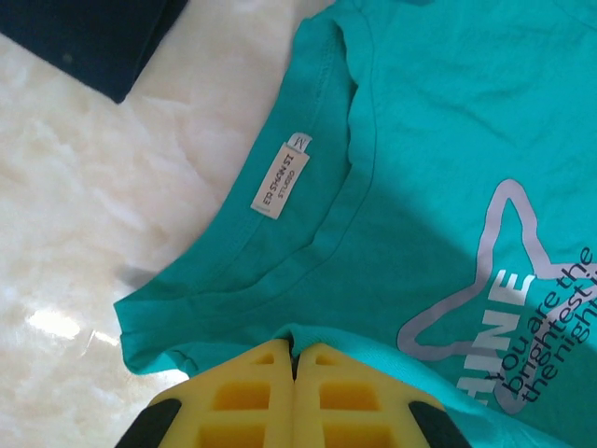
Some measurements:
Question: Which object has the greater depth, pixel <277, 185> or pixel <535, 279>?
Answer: pixel <535, 279>

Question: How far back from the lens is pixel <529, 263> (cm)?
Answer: 25.4 centimeters

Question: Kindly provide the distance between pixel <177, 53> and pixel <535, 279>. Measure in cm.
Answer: 27.2 centimeters

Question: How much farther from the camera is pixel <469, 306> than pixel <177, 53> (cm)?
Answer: 7.4 centimeters

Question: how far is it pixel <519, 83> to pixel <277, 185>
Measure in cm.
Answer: 16.3 centimeters

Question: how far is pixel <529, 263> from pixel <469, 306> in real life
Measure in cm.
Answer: 5.3 centimeters

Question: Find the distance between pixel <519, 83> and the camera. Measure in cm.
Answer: 22.3 centimeters

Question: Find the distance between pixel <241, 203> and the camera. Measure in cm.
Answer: 19.8 centimeters

